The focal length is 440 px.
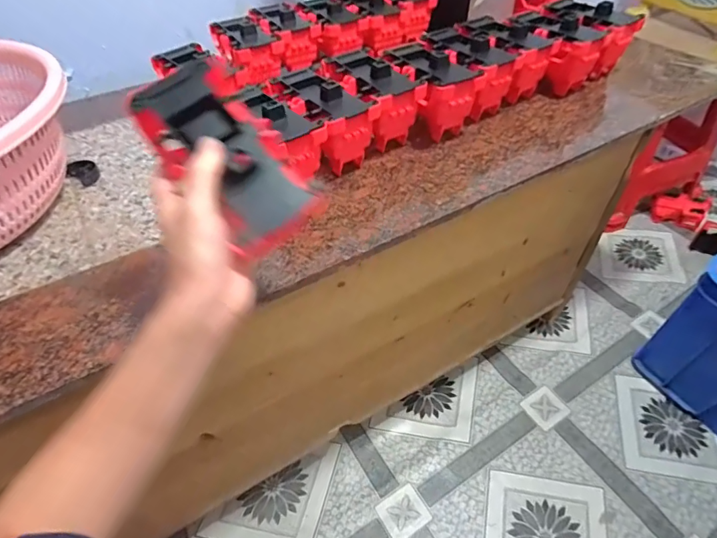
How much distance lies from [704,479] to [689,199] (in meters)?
0.847

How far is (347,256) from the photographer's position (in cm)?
47.1

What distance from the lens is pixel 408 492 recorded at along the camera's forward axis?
2.939 feet

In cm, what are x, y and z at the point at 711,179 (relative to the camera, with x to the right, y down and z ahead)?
(115.4, -29.2, 145.7)

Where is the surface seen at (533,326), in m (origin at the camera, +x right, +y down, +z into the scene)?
(0.456, 0.151, 1.158)

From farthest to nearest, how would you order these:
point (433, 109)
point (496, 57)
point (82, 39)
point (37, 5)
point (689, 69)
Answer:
point (82, 39) → point (37, 5) → point (689, 69) → point (496, 57) → point (433, 109)

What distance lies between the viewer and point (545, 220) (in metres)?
0.792

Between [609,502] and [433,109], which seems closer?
[433,109]

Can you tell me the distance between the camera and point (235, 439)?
0.701 metres

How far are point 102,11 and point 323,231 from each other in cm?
141.1

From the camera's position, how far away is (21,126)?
1.349 feet

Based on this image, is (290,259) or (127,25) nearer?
(290,259)

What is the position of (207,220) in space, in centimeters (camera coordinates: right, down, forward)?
(-10.2, -3.2, 29.4)

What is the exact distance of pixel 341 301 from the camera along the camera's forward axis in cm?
62.3

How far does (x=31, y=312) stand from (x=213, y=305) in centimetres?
26.1

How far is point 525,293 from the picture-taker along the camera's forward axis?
97.1 centimetres

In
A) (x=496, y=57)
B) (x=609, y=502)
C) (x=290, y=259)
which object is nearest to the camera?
(x=290, y=259)

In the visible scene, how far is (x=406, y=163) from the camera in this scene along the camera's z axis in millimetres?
588

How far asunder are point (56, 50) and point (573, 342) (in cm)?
172.1

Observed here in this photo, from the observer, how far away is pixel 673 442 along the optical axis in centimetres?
95.7

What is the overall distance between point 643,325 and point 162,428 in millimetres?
1198

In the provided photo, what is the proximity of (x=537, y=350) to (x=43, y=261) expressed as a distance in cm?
104.7

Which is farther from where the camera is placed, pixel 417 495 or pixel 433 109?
pixel 417 495
